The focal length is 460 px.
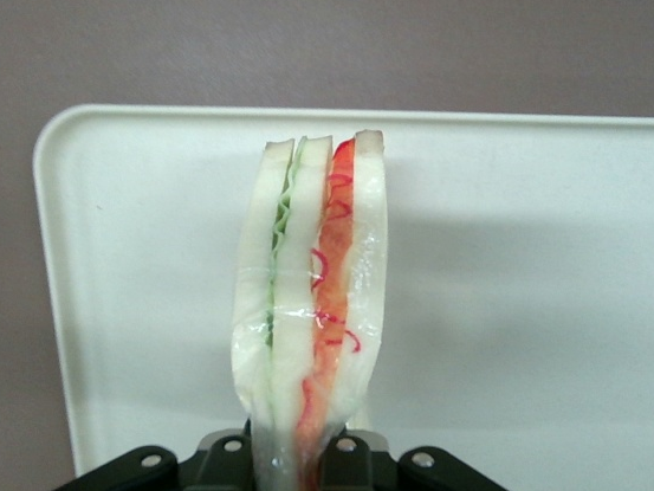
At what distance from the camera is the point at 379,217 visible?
0.14m

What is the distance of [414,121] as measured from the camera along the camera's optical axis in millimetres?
233

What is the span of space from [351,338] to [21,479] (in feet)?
0.94

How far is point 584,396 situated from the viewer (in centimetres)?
26.0

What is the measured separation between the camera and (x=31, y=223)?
254 mm

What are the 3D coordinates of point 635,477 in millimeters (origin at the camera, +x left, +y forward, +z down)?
(-189, 269, 142)

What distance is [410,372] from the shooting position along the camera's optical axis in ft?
0.86

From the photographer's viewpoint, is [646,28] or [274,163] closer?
[274,163]

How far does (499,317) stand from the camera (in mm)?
252

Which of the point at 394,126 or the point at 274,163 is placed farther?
the point at 394,126

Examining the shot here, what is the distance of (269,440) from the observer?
12.2 cm

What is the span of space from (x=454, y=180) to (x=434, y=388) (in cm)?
12.0

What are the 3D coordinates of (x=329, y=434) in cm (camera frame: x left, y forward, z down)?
(-0.1, 12.1, 5.1)

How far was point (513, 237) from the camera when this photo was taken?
0.796 feet

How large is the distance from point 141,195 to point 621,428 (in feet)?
1.00

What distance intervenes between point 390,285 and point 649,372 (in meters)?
0.16

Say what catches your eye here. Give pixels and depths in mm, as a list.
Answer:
- wrapped sandwich (311,316): 127 mm
- tray (548,304): 249 mm

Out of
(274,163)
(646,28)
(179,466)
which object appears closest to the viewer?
(179,466)
